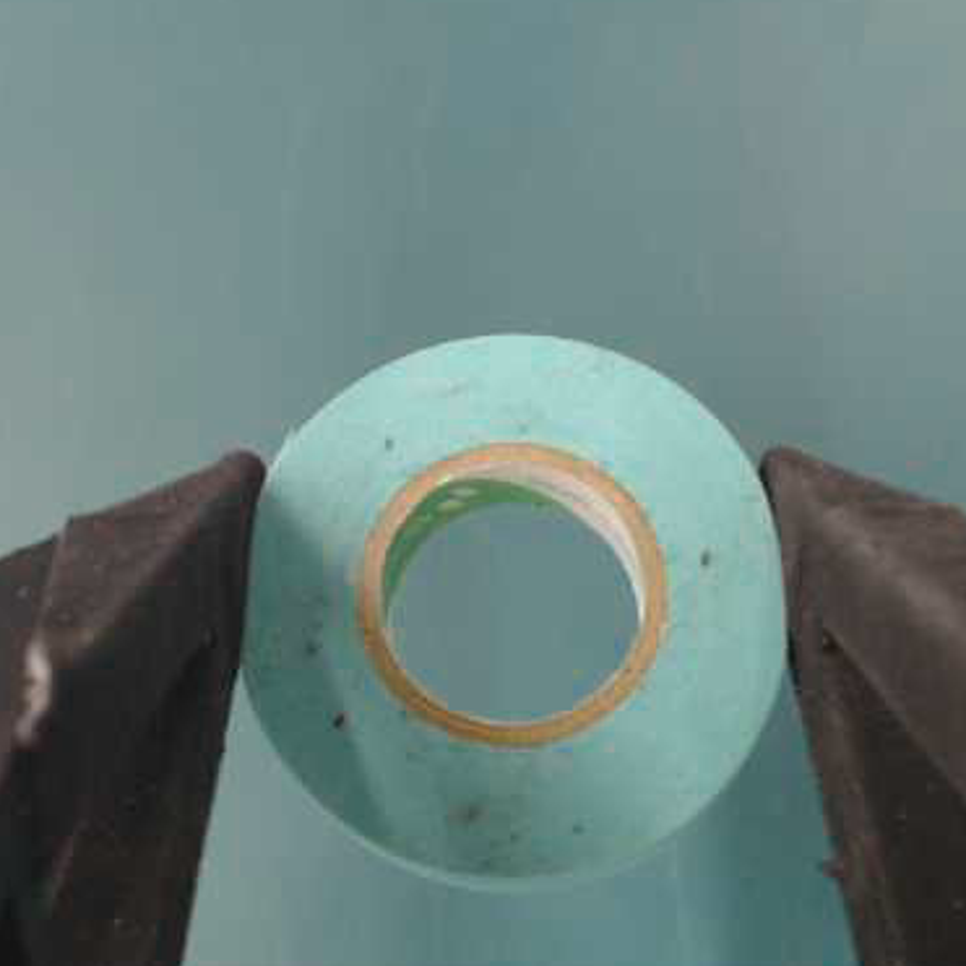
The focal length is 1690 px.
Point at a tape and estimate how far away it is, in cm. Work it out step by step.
Position in the image: (456, 430)
Edge pixels: (512, 337), (512, 886)
Size in pixels = 886 - 337 = 549 px
Physical size ≈ 5.3 cm
Depth = focal length × physical size / size in pixels = 1690 × 5.3 / 549 = 16.3 cm
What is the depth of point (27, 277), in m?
0.263
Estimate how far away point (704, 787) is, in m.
0.154
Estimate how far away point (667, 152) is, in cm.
26.1
